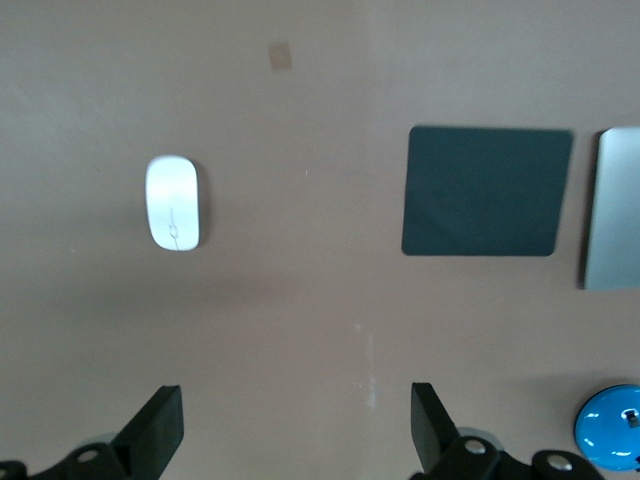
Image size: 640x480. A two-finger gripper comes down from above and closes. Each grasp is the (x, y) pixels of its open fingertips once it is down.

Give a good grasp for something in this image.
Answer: [[141, 204], [208, 204]]

